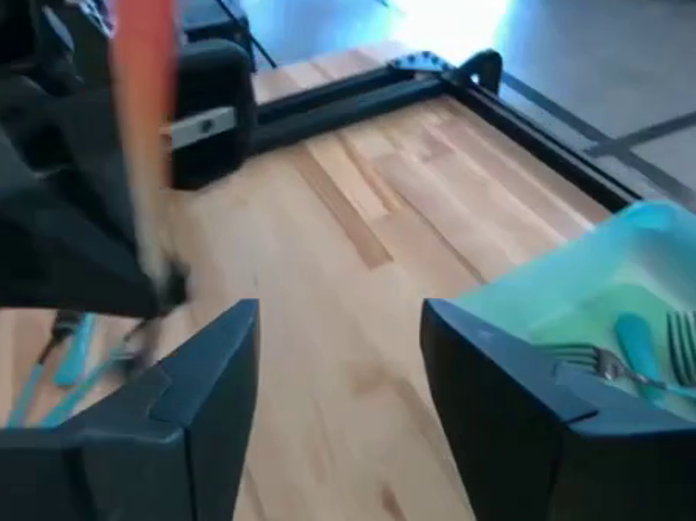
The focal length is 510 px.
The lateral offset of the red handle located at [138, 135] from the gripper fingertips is 4 cm to the left.
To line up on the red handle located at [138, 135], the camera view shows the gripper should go up.
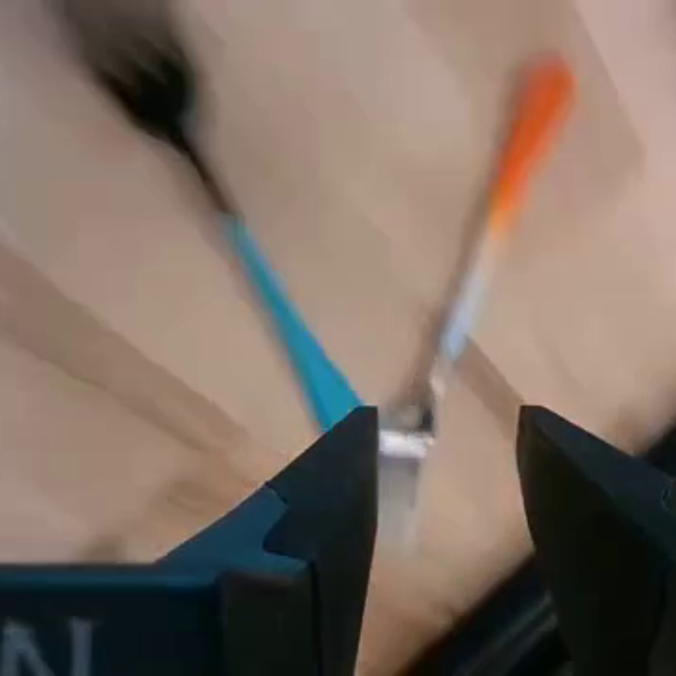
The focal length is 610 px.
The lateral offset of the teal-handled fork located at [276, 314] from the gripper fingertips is 5 cm to the left.
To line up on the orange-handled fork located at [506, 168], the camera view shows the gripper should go up.
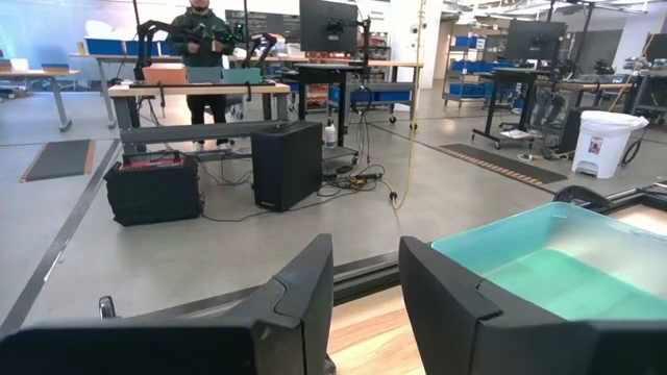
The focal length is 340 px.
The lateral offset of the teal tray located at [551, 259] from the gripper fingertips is 27 cm to the right.
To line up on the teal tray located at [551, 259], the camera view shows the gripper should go down.
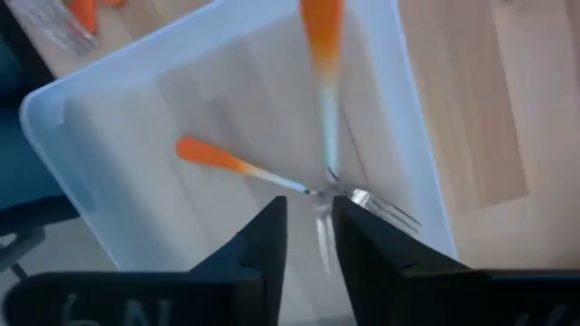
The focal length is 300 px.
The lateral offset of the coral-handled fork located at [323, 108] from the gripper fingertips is 1 cm to the right.
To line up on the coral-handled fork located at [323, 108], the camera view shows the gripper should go up.
